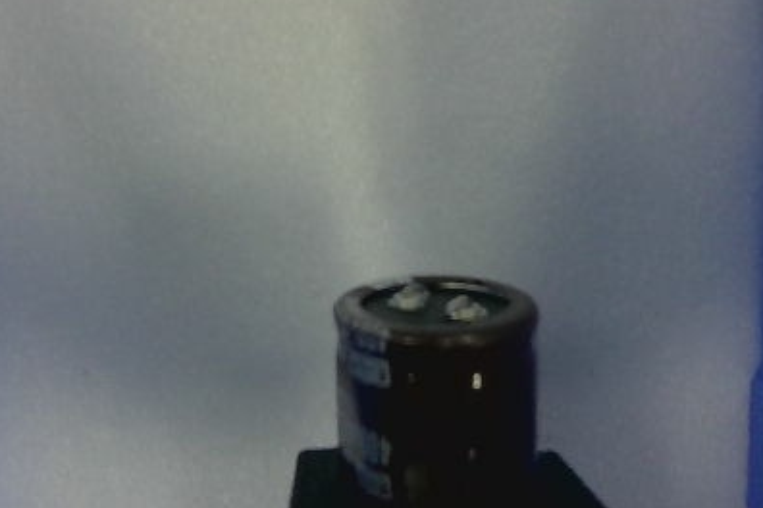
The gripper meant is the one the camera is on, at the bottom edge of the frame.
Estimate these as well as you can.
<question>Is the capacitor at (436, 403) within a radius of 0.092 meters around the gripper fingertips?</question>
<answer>Yes.</answer>
